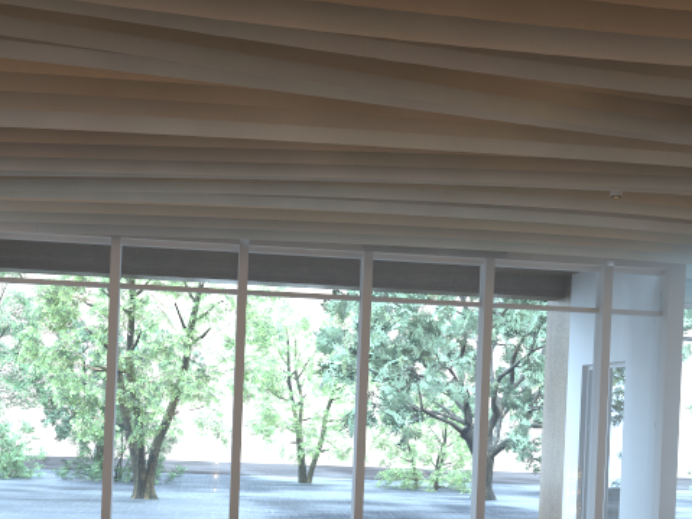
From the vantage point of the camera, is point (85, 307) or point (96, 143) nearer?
point (96, 143)

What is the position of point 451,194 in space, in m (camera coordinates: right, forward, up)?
(0.88, 10.81, 0.53)

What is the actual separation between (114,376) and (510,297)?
14.9ft

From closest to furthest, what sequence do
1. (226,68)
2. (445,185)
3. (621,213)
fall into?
(226,68), (445,185), (621,213)

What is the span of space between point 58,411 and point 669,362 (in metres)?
6.89

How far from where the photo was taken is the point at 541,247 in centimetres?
1383

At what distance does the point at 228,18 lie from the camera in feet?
20.0

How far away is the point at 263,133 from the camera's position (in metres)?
8.67

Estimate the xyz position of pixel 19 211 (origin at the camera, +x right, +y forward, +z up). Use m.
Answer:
(-3.43, 13.72, 0.49)

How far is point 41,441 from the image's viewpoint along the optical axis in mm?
13870

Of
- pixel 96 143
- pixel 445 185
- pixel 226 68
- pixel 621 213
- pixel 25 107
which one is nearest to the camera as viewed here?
pixel 226 68

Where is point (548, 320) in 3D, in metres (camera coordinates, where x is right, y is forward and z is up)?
(2.32, 14.68, -0.70)

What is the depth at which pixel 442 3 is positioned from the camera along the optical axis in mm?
6162

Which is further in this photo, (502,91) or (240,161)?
(240,161)

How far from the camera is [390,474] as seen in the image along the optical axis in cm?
1427

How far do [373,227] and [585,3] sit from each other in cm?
735

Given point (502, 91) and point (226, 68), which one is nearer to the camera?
point (226, 68)

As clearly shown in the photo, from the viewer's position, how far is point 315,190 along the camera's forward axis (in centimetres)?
1082

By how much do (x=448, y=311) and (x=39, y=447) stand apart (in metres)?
4.78

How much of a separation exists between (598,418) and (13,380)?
6.51m

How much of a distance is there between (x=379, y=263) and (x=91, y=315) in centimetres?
323

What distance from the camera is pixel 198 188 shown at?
10.9 metres

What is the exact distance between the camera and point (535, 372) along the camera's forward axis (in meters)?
14.6
